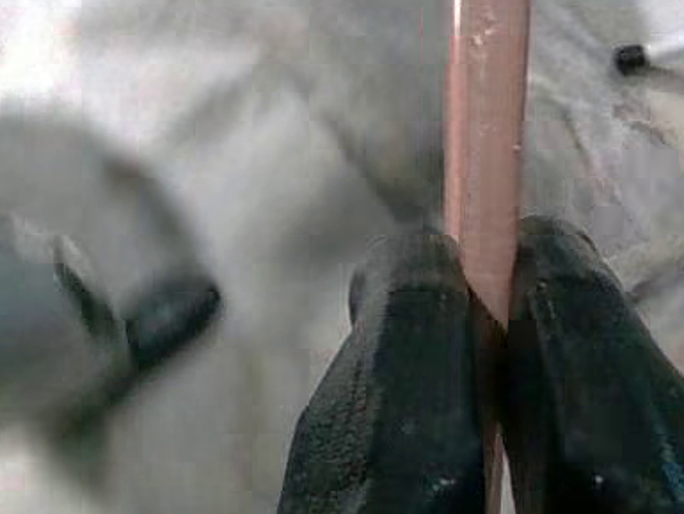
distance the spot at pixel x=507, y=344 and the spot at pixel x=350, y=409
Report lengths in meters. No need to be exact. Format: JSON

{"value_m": 0.02}

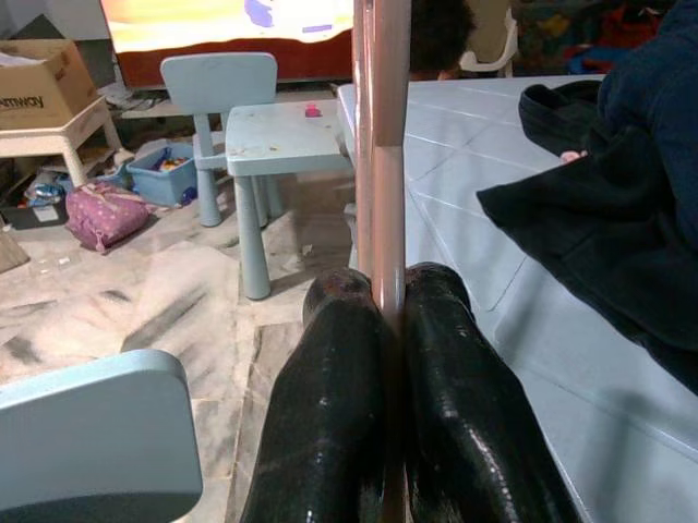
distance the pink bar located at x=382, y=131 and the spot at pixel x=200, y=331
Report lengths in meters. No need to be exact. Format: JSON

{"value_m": 1.23}

